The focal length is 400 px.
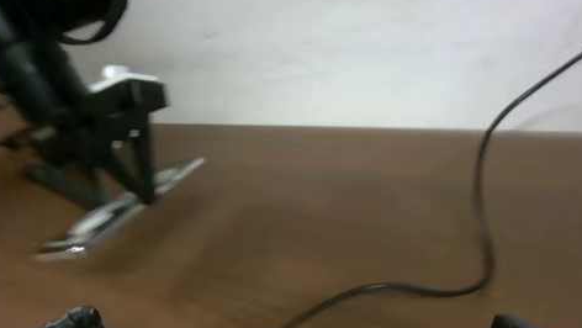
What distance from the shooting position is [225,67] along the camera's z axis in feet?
2.418

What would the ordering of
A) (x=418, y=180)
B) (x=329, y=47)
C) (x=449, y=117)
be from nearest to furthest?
1. (x=418, y=180)
2. (x=449, y=117)
3. (x=329, y=47)

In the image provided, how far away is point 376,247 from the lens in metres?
0.383

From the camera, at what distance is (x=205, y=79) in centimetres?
77.3

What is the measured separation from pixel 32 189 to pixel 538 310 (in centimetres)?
73.3

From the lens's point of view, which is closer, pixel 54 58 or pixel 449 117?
pixel 54 58

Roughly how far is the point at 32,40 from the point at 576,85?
1.906 feet

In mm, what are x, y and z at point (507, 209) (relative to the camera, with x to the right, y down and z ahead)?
(221, 46, 400)

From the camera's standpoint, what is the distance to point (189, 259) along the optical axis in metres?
0.419

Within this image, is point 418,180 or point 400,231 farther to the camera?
point 418,180

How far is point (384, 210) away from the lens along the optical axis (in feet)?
1.436

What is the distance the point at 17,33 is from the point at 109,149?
105 mm

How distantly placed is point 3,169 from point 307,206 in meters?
0.676

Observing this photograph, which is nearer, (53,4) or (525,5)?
(53,4)

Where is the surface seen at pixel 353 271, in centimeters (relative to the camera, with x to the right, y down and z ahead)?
(5.7, 9.8, 35.8)

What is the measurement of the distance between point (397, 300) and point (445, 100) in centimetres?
35.5

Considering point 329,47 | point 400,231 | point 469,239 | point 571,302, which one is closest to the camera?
point 571,302

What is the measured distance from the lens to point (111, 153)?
1.031ft

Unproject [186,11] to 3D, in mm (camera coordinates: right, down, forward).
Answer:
(-184, -269, 723)

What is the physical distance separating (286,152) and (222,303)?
0.313 meters

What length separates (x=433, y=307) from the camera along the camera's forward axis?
0.305 m

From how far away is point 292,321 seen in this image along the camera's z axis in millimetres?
318

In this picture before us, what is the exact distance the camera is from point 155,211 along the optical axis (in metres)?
0.529
